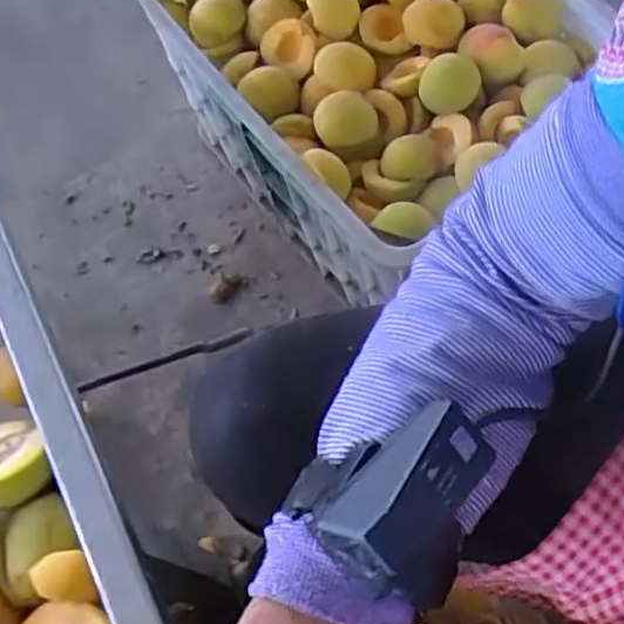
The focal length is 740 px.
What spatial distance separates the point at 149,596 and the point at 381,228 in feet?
1.310

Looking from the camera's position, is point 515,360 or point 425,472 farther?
point 515,360

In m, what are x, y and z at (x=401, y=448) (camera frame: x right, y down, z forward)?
(0.032, 0.048, 0.258)

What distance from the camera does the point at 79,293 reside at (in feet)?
3.344

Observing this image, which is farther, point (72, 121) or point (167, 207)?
point (72, 121)

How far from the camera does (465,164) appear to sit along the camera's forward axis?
704 millimetres

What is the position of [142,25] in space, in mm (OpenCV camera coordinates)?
(-233, -397, 1041)

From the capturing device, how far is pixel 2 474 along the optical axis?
0.418 metres

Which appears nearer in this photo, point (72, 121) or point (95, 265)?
point (95, 265)

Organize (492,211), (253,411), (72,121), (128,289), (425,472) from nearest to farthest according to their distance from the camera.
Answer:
(425,472) < (492,211) < (253,411) < (128,289) < (72,121)

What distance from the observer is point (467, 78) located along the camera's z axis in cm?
72.7

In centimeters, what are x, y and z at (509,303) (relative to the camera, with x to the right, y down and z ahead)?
(8.3, -0.4, 30.3)

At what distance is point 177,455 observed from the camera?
2.936 ft

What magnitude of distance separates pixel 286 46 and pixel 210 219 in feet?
0.964

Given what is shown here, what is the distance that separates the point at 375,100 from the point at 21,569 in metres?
0.550

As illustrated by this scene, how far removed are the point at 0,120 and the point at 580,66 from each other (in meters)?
1.011

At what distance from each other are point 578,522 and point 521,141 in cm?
19.5

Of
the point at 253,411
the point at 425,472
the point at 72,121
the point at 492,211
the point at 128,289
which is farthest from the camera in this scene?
the point at 72,121

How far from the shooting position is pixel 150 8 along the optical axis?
0.852 m

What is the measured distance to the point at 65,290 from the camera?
3.369 feet

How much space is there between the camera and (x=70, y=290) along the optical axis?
1026 mm

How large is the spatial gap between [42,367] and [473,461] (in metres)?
0.263

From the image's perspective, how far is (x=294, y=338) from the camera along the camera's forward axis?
385 mm
